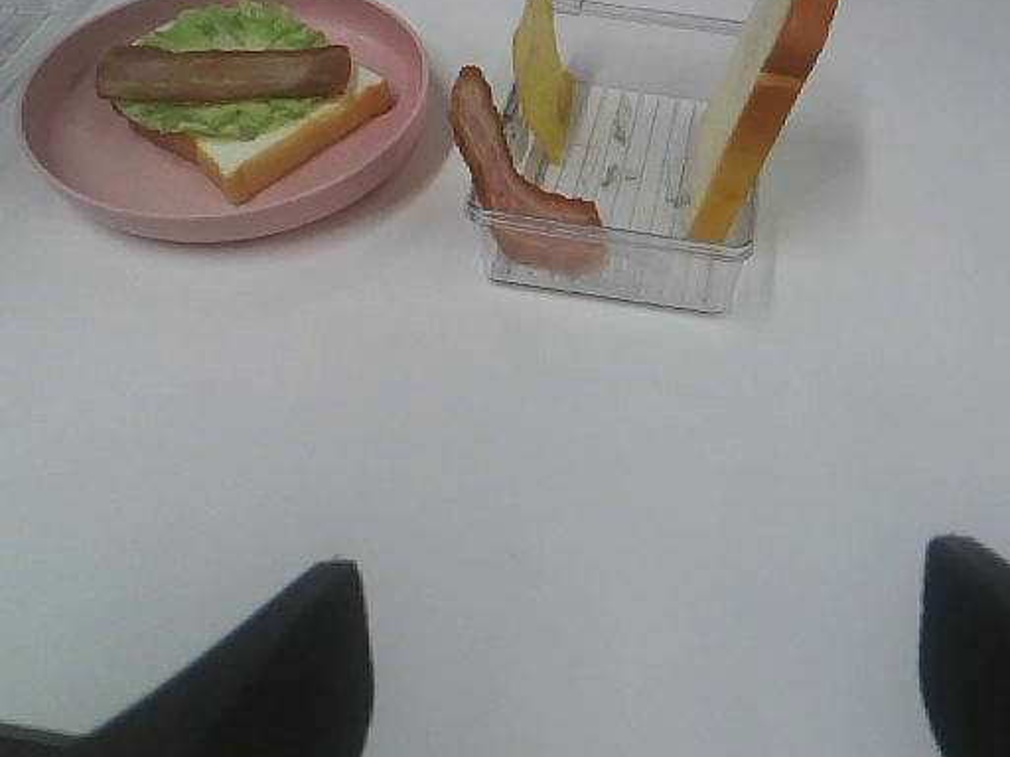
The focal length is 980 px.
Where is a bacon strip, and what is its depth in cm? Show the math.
Position in the image: (133, 71)
Opposite edges: (97, 73), (350, 73)
Apparent size = 350 - 97 = 253 px
True size: about 12.6 cm
Distance = focal length * true size / apparent size = 980 * 12.6 / 253 = 48.8 cm
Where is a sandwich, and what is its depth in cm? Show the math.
Position in the image: (239, 89)
Opposite edges: (153, 141), (322, 31)
Apparent size = sqrt((322 - 153)^2 + (141 - 31)^2) = 202 px
True size: about 11.1 cm
Distance = focal length * true size / apparent size = 980 * 11.1 / 202 = 53.9 cm
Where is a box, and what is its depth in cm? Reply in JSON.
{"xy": [646, 66], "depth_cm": 57.8}
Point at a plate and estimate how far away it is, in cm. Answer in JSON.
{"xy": [133, 188], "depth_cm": 50.1}
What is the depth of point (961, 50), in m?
0.634
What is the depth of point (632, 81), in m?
0.586
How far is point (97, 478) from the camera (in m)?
0.399
